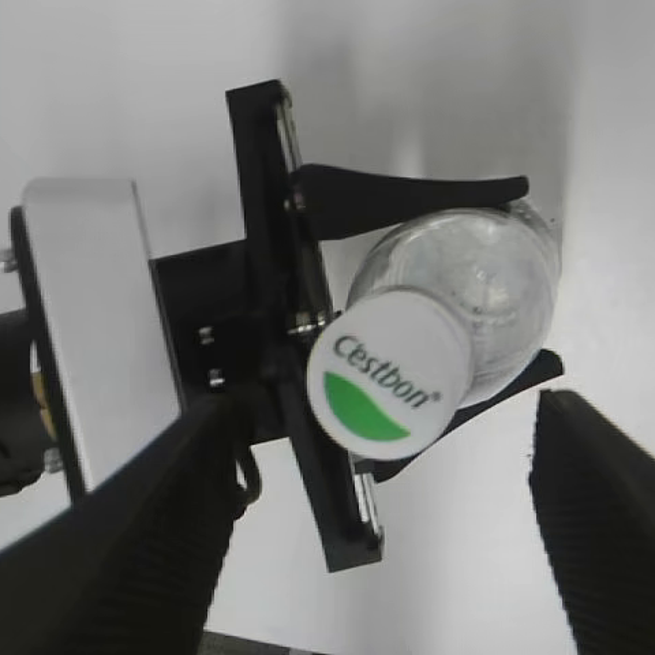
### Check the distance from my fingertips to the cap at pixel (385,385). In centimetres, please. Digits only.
1.5

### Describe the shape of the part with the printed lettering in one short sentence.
It is round, like a disc.

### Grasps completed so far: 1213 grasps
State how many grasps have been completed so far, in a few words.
1213 grasps

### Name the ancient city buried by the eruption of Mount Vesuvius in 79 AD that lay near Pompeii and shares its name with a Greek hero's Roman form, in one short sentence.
The city was Herculaneum, named after Hercules.

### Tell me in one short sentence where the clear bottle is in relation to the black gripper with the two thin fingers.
The clear bottle is between the two thin fingers of the black gripper.

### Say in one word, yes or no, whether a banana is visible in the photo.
No

